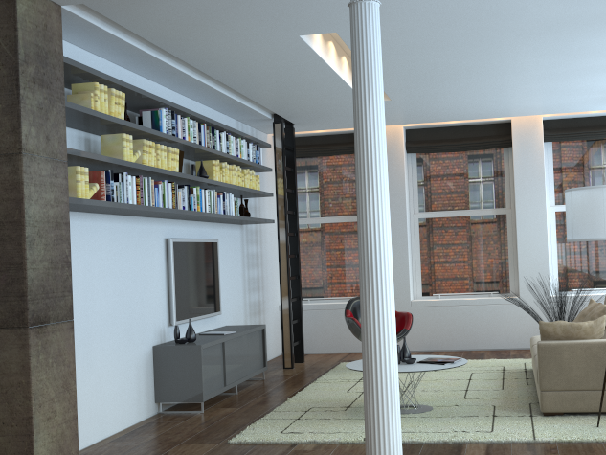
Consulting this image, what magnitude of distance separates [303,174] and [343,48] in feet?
13.2

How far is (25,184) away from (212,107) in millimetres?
4511

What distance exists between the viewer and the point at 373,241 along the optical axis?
13.8 feet

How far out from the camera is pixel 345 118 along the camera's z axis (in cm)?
1039

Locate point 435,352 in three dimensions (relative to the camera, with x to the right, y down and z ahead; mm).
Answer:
(1723, 1636, 10965)

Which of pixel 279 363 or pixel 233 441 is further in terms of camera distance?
pixel 279 363

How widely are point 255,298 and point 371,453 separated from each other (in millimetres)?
6484

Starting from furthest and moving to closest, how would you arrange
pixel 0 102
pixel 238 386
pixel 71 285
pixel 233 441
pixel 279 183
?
1. pixel 279 183
2. pixel 238 386
3. pixel 233 441
4. pixel 71 285
5. pixel 0 102

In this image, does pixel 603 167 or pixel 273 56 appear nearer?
pixel 273 56

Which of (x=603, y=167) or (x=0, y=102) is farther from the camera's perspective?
(x=603, y=167)

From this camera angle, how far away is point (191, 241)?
8445 millimetres

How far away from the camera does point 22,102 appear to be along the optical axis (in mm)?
5037

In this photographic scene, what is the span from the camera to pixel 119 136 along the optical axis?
6481mm

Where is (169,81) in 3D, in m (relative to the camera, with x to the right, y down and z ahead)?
(-1.22, -1.34, 7.94)

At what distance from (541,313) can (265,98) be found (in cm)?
466

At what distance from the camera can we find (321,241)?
11863mm

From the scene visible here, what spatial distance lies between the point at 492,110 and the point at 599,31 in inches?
144

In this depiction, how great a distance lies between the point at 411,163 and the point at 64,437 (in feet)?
23.9

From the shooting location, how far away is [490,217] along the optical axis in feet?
37.1

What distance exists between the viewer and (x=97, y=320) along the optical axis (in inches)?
261

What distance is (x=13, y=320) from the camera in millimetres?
5000

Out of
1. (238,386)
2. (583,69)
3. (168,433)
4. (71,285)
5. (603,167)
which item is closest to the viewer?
(71,285)

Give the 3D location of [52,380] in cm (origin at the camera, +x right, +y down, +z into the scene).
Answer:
(-150, 92, 518)
